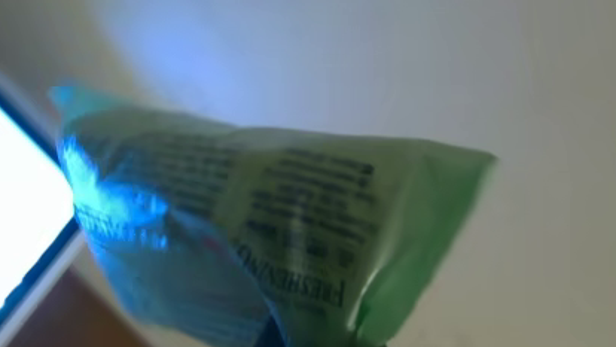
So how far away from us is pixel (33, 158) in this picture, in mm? about 189 millimetres
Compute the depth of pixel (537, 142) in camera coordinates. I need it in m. about 0.223 metres
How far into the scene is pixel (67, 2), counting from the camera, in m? about 0.206 metres
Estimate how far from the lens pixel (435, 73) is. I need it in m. about 0.210 metres
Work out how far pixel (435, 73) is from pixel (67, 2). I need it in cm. about 16.2 centimetres
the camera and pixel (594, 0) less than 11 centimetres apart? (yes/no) no
